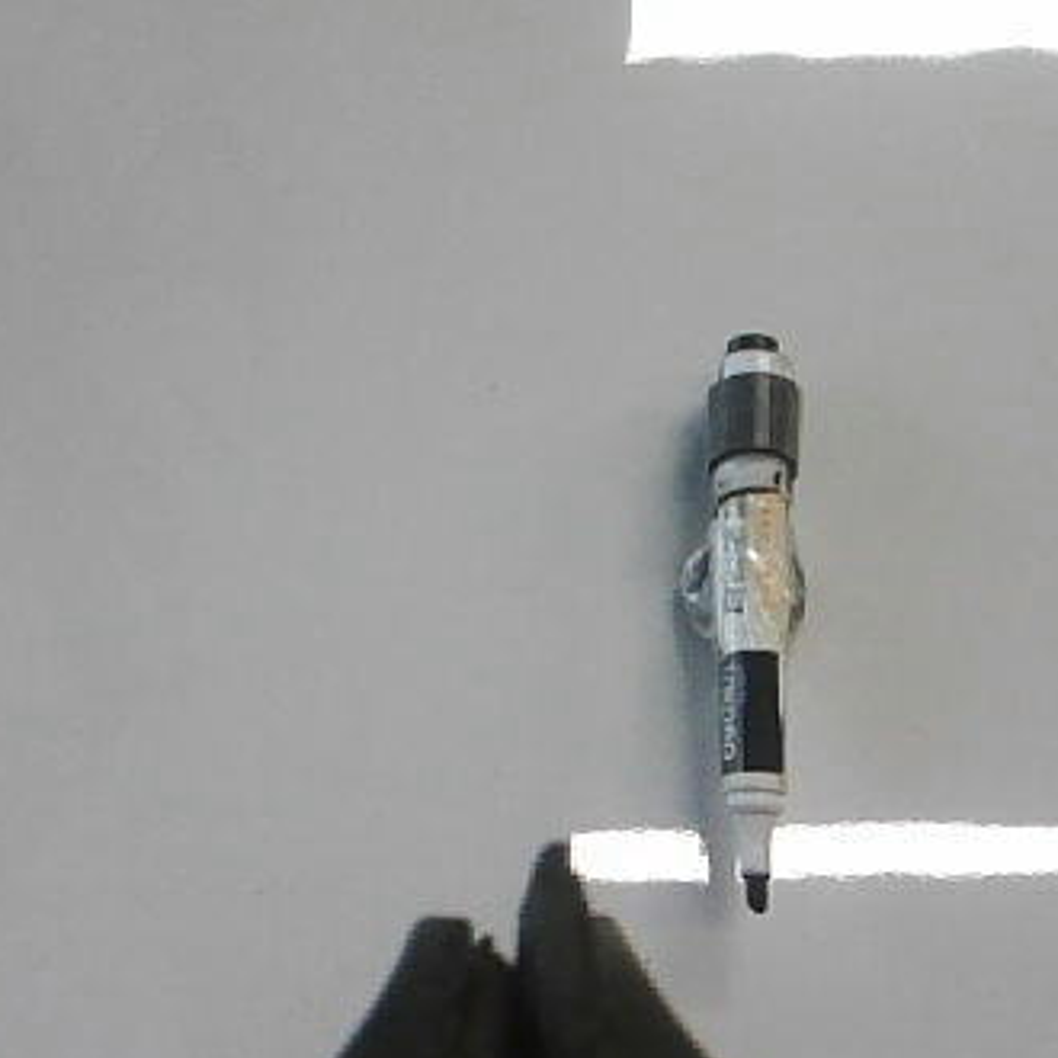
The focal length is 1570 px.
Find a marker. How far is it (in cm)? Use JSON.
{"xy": [745, 581], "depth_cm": 36.5}
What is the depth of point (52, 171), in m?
0.402
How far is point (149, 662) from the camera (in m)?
0.381
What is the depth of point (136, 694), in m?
0.379
